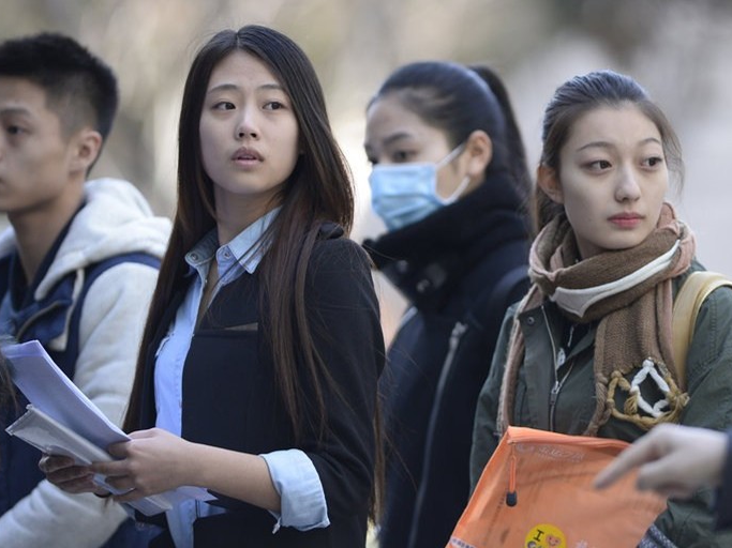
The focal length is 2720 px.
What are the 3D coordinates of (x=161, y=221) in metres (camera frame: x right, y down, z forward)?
(-0.65, -0.17, 8.72)

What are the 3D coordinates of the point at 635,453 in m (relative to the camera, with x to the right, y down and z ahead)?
(0.43, 0.28, 4.31)

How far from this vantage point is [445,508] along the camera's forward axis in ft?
26.5

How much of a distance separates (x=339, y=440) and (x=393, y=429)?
9.67ft

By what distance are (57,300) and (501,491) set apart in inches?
94.1

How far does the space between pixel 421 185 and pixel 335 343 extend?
3.43m

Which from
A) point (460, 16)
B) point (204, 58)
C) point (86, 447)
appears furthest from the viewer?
point (460, 16)

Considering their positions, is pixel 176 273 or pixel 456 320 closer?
pixel 176 273

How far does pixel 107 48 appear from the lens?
26114mm

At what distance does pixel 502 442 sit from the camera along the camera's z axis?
6011 millimetres

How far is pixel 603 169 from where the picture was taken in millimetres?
6525

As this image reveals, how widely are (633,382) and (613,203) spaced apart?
59 cm

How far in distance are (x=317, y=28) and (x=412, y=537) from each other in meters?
20.7

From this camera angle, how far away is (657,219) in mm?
6461

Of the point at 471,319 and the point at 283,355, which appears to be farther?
the point at 471,319

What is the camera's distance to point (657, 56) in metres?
27.9

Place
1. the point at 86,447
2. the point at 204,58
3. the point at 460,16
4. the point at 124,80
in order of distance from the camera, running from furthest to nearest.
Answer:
the point at 460,16 > the point at 124,80 > the point at 204,58 > the point at 86,447

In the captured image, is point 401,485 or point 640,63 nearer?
point 401,485

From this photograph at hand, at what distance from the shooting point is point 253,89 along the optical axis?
6.16 meters

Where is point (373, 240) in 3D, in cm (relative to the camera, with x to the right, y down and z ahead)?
(3, -11, 909)

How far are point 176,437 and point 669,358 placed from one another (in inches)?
47.9

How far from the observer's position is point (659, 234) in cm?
631

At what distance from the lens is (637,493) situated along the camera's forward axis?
5.75 meters
